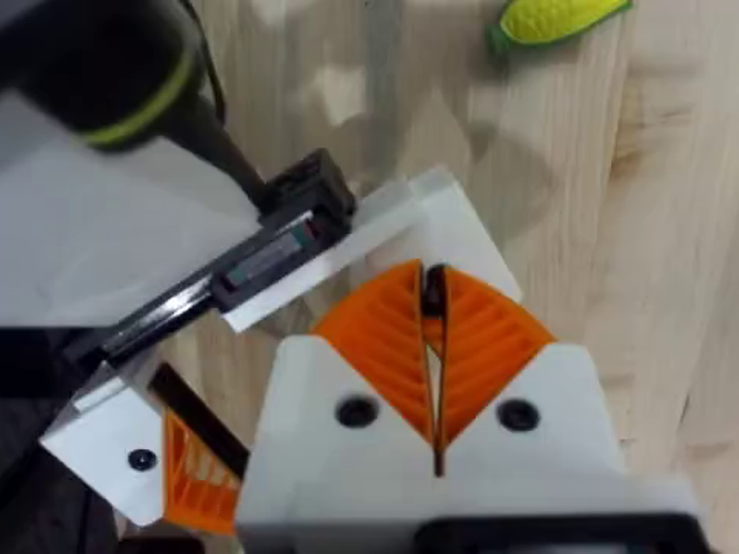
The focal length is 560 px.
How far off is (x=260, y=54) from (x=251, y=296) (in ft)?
0.683

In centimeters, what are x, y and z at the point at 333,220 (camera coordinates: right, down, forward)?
(-1.1, -1.7, 17.4)

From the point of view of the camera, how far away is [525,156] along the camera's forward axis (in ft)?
1.137

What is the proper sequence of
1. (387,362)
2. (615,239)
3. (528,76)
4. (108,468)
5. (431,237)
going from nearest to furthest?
1. (387,362)
2. (431,237)
3. (108,468)
4. (528,76)
5. (615,239)

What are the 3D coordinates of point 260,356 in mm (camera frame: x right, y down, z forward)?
(-77, 57, 415)

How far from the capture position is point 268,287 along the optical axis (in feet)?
0.584

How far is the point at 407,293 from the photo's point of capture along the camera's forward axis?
0.182 m

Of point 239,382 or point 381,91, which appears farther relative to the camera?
point 239,382

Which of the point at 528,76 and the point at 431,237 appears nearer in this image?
the point at 431,237

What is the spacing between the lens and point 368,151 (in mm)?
352

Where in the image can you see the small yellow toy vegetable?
[556, 19]

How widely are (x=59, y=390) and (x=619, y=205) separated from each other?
4.952ft

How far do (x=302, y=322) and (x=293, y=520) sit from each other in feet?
0.929

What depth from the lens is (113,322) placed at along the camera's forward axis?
6.96 inches

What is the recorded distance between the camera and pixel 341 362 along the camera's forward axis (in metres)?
0.156

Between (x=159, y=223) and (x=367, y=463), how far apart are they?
0.073 meters

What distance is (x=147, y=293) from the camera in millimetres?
168

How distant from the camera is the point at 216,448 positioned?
0.231 metres
